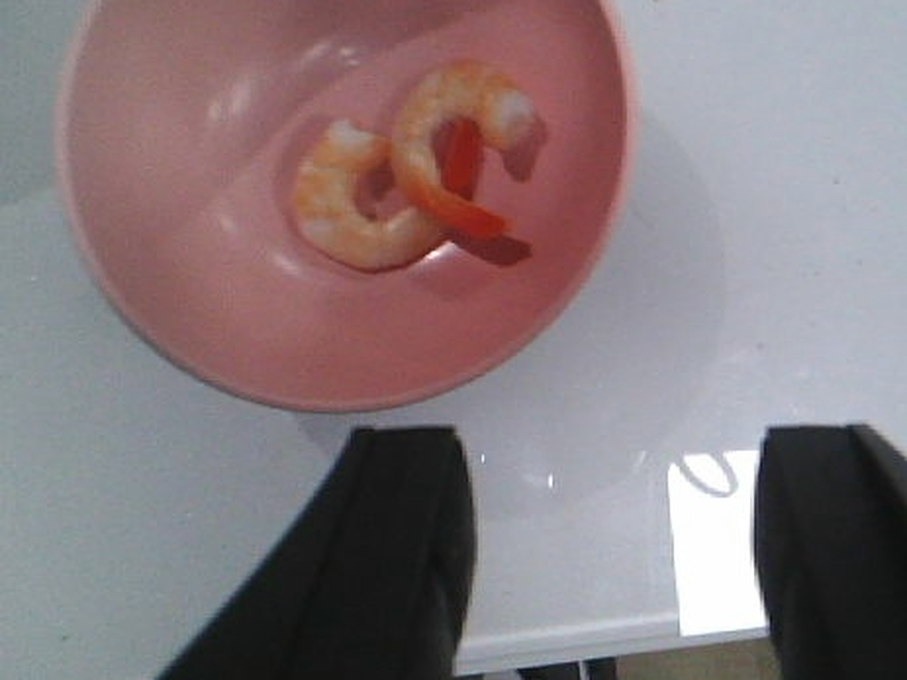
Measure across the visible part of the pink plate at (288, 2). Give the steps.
Actual span ≈ 13.5 cm
Opposite edges: (57, 126), (631, 126)
Apparent span = 631 - 57 = 574 px
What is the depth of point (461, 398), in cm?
28.5
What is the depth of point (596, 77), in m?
0.249
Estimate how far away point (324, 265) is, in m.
0.274
